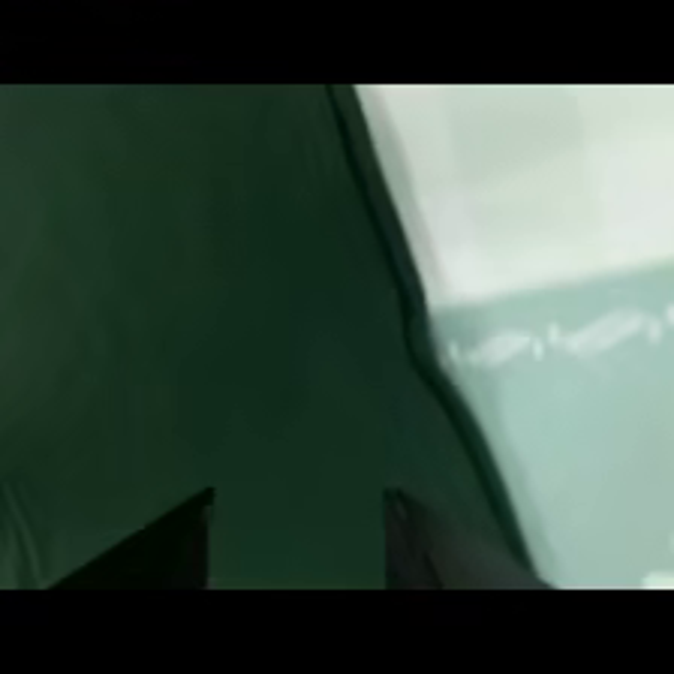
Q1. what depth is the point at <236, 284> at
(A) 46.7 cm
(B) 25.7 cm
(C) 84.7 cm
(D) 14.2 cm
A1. B

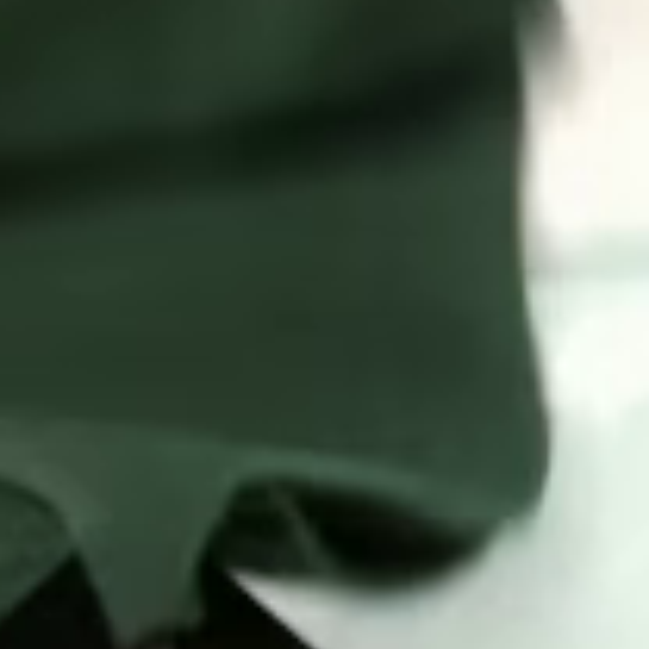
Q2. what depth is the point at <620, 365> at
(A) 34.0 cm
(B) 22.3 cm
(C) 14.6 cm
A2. B

